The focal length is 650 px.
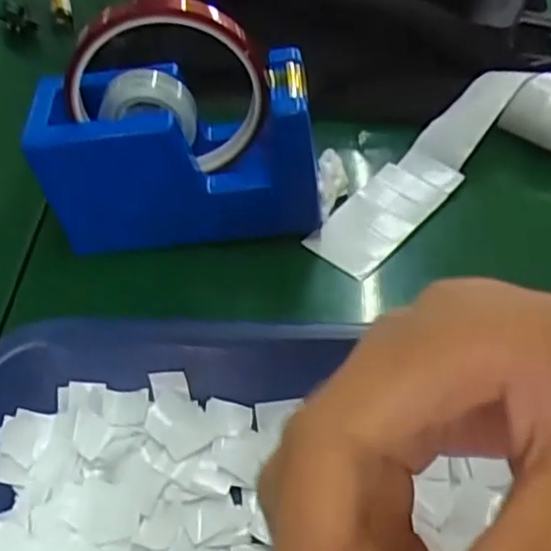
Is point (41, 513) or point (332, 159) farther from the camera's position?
point (332, 159)

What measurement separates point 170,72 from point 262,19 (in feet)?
0.387

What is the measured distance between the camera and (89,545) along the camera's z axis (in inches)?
9.31

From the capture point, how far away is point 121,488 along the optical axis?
250 mm

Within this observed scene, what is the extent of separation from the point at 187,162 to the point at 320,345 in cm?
10.5

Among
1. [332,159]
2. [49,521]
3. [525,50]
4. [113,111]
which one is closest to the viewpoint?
[49,521]

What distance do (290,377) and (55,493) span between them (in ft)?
0.331

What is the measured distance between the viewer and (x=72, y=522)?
0.239 m

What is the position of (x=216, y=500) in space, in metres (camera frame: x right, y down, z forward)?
(-0.023, 0.087, 0.248)

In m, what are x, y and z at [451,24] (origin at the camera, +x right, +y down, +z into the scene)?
(0.102, -0.145, 0.376)

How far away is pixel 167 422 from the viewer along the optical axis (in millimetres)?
261

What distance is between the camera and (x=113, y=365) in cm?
26.9

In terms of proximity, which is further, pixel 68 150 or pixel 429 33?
pixel 429 33

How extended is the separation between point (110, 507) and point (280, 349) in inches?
3.50

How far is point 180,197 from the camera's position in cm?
31.0

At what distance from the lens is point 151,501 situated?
24.6cm

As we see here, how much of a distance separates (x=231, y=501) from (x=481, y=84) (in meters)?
0.268

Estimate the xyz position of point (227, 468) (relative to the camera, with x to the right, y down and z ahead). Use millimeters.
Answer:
(-19, 76, 252)

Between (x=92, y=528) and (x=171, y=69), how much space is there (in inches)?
7.92

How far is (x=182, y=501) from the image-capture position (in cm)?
24.5

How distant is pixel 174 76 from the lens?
299 mm

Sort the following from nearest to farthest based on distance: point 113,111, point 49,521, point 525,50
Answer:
point 49,521 → point 113,111 → point 525,50

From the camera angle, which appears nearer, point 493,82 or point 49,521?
point 49,521
